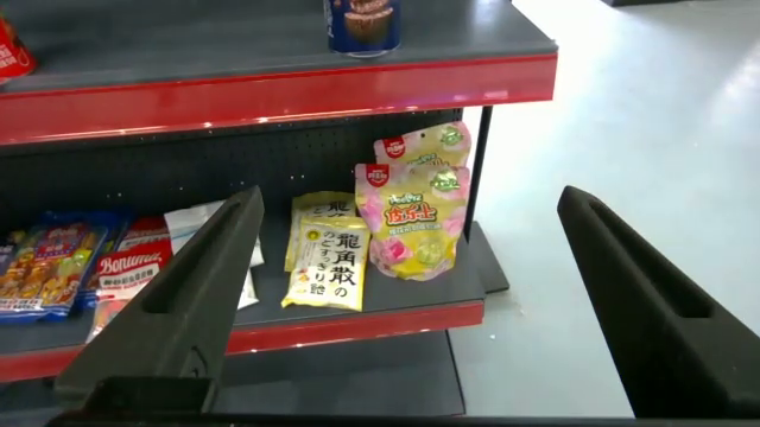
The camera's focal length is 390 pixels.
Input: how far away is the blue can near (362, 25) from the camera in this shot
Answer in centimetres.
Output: 31.6 centimetres.
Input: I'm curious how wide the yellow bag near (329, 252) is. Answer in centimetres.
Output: Probably around 12.1 centimetres.
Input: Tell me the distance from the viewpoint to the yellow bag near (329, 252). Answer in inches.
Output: About 27.4 inches from the camera.
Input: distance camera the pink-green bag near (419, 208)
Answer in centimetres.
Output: About 60.0 centimetres.
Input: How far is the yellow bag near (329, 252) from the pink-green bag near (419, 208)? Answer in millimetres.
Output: About 194 millimetres apart.
